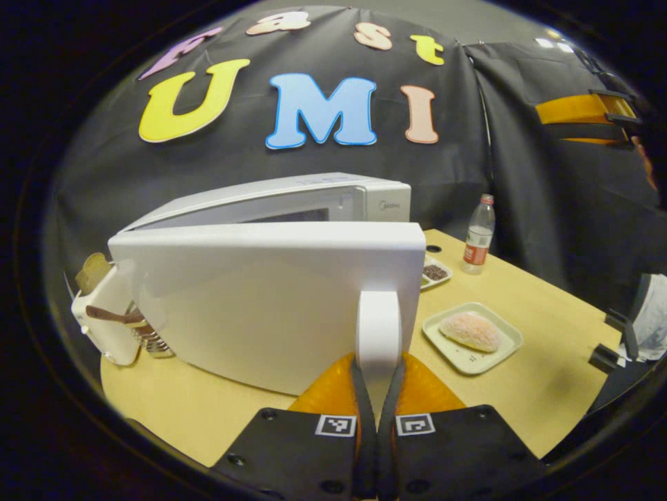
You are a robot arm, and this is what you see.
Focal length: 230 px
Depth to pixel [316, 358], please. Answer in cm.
roughly 17.8 centimetres

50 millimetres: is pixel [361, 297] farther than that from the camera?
yes

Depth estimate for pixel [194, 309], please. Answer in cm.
roughly 18.0 centimetres

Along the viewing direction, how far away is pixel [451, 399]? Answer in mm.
roughly 67 millimetres

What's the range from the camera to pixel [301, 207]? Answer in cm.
roughly 28.4 centimetres

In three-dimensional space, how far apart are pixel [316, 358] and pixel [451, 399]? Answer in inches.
roughly 5.3 inches

